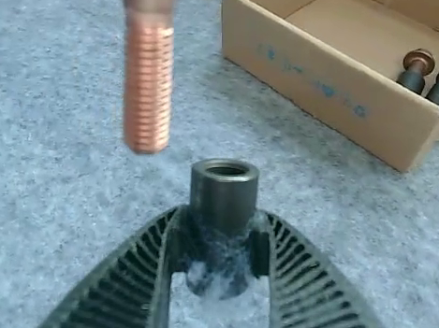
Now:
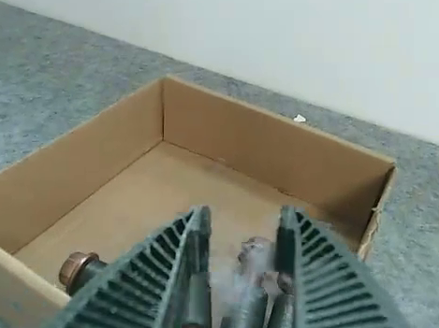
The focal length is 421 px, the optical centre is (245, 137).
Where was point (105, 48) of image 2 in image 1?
out of view
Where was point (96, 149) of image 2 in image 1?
out of view
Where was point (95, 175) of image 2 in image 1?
[295, 0]
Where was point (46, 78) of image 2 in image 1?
out of view
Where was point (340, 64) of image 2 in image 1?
out of view
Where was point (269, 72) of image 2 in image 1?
out of view
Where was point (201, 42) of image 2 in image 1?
out of view
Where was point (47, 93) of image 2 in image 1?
out of view
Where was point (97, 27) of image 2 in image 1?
out of view
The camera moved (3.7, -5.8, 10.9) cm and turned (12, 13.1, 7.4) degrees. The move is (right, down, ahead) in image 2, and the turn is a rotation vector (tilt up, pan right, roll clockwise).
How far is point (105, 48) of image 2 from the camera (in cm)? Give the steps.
In image 1: out of view, so can't triangulate
Depth by eye ≈ 40.2 cm
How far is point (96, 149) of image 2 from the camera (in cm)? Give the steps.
In image 1: out of view, so can't triangulate
Depth by eye ≈ 23.6 cm
